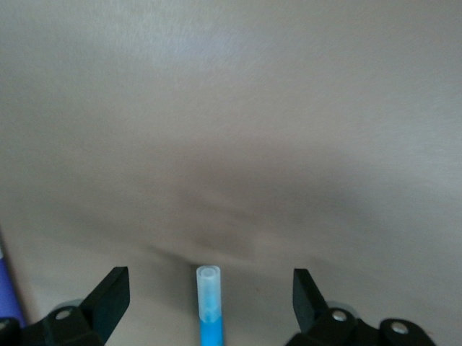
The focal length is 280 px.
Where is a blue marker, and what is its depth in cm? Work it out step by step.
Position in the image: (211, 306)
Endpoints: (198, 306), (221, 305)
Size in the image = √((221 − 198)² + (306 − 305)²) = 23 px
True size ≈ 1.6 cm
Depth = focal length × true size ÷ size in the image = 280 × 1.6 ÷ 23 = 19.5 cm
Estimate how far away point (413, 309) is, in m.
0.192
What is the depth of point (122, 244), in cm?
18.4
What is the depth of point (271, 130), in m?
0.164
